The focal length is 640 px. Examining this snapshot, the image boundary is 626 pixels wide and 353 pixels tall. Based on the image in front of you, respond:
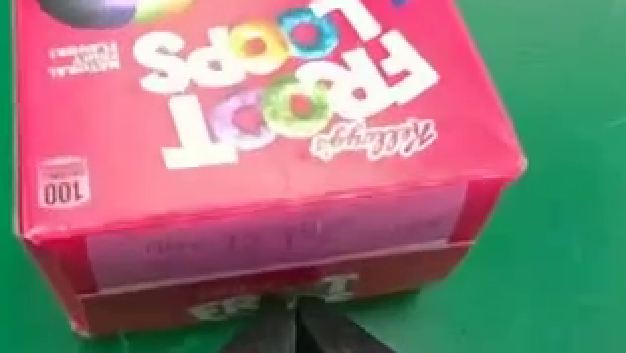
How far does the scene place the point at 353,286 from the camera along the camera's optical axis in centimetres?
11.2

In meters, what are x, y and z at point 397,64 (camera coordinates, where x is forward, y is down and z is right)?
(0.098, -0.016, 0.012)

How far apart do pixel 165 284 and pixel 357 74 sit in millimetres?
42

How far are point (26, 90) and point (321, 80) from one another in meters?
0.042

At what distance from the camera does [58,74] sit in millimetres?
88

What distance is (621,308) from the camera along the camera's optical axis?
0.441 ft

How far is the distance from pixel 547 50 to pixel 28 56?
5.01 inches

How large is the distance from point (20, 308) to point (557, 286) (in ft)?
0.348

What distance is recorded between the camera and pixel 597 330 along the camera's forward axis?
13.1 centimetres

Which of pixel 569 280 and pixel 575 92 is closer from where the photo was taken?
pixel 569 280

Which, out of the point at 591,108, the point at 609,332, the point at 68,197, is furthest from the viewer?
the point at 591,108

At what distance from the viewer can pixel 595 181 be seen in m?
0.150

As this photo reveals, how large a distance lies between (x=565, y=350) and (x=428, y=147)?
2.44 inches

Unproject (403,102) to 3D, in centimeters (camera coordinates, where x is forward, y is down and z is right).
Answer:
(9.4, -1.0, 1.2)

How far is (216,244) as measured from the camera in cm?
8.8

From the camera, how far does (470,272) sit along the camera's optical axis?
0.133m

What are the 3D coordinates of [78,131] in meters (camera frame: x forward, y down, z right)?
(0.084, -0.006, -0.032)

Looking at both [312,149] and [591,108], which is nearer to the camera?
[312,149]

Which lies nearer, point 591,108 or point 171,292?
point 171,292

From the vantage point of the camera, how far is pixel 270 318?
95 millimetres

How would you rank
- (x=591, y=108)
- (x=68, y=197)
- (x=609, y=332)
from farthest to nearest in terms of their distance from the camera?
(x=591, y=108) → (x=609, y=332) → (x=68, y=197)

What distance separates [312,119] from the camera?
0.297 ft

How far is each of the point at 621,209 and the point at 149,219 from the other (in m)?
0.110
